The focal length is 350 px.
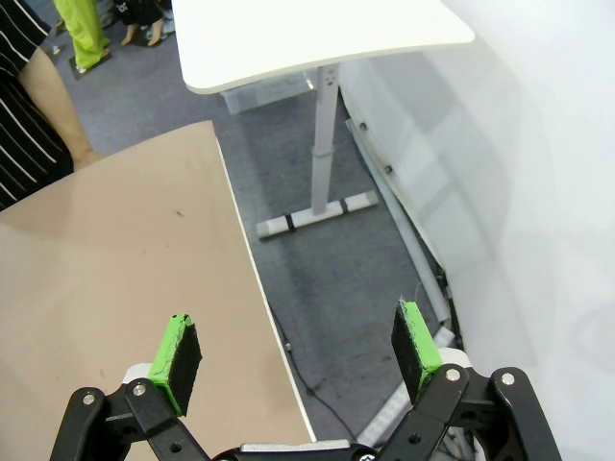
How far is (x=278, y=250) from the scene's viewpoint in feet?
4.739

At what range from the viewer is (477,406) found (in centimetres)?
8.3

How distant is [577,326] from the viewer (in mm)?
645

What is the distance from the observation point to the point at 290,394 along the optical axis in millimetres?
356

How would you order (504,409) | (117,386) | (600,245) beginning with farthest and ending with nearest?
(600,245), (117,386), (504,409)

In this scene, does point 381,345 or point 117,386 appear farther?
point 381,345

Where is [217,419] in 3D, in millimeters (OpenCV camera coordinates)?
(-101, 203, 343)

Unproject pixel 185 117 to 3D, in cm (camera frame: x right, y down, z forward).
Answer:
(-63.8, -62.5, 166.9)

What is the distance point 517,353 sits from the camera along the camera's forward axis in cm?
90.9

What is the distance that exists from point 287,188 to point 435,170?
0.651m

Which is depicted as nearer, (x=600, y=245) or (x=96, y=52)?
(x=600, y=245)

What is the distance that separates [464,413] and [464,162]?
1.033 metres

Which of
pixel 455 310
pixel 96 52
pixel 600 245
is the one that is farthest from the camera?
pixel 96 52

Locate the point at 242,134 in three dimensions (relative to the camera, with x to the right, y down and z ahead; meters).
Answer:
(-0.321, -0.503, 1.639)

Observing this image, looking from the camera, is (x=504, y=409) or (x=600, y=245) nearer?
(x=504, y=409)

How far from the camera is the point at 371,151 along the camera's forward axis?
1.588 metres

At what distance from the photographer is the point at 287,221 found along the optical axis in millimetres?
1465

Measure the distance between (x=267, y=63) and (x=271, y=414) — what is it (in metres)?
0.533

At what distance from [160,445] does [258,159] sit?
157.6cm

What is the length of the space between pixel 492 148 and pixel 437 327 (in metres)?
0.761

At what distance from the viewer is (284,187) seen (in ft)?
4.986

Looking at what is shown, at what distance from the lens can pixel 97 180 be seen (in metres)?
0.462

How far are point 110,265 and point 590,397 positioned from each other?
104.9 cm
